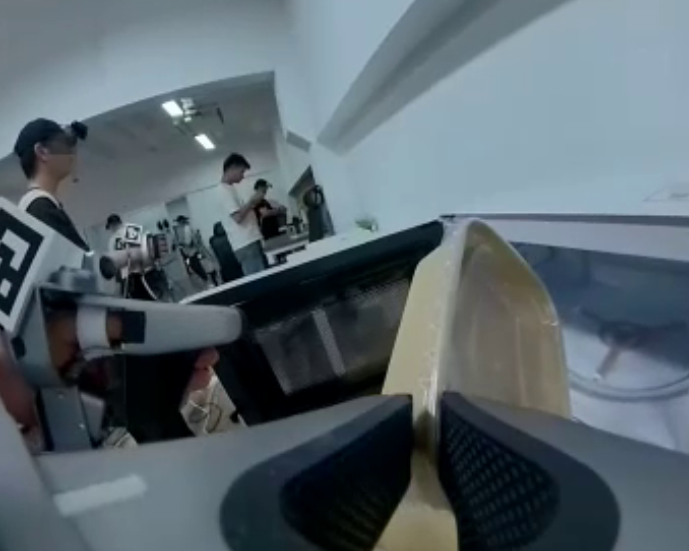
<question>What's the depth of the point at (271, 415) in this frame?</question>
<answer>about 16.9 inches</answer>
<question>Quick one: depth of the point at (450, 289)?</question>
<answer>about 5.2 inches</answer>
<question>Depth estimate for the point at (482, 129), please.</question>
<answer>about 29.1 inches</answer>
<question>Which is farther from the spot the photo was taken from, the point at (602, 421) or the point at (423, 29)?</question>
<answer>the point at (423, 29)</answer>
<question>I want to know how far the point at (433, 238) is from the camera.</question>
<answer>about 15.0 inches</answer>
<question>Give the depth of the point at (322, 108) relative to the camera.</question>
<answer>about 70.9 inches</answer>
